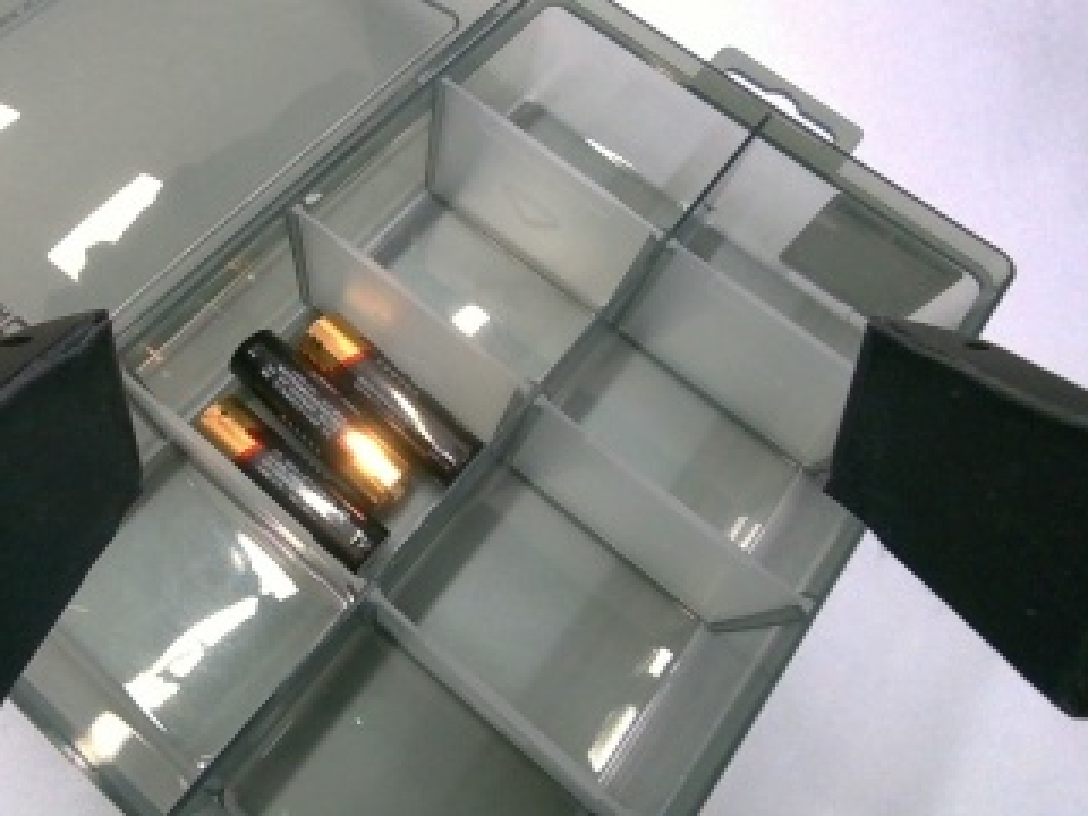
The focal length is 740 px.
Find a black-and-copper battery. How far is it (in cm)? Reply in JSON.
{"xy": [232, 430], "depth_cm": 16.4}
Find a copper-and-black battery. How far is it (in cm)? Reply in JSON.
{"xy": [300, 396], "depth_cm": 16.8}
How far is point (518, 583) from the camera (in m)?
0.170
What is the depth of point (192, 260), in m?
0.184
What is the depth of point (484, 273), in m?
0.199
